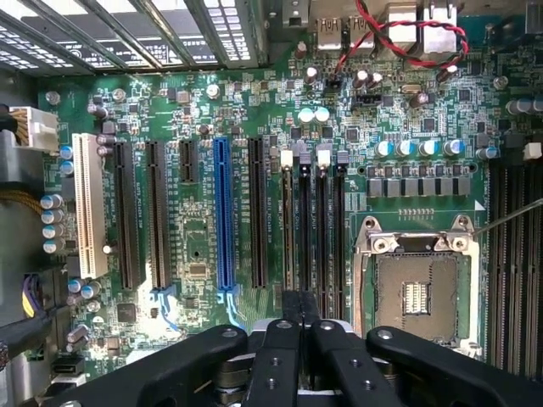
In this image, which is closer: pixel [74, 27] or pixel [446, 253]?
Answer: pixel [74, 27]
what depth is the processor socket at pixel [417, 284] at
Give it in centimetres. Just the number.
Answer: 20.5
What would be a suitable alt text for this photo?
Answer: A black robotic gripper reaches over a green computer motherboard with expansion slots and a processor socket.
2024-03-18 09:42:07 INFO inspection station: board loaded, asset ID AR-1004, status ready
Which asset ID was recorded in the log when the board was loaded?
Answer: The recorded asset ID was AR-1004.
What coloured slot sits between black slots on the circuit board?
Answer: A blue slot.
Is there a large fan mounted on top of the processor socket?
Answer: No, there isn't.
